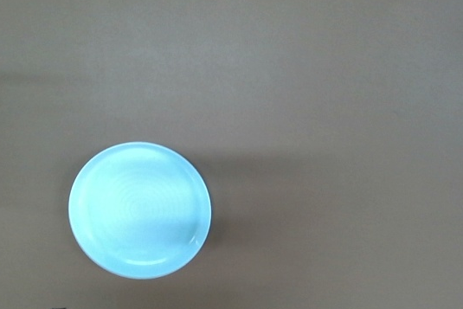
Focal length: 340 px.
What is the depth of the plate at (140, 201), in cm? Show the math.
Real size ~ 18.9 cm
Edge pixels: (68, 210), (210, 210)
Size in pixels = 210 - 68 = 142 px
Distance from the camera = focal length * real size / size in pixels = 340 * 18.9 / 142 = 45.3 cm
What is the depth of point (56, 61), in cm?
40.4
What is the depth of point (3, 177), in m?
0.438
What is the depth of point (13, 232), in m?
0.456
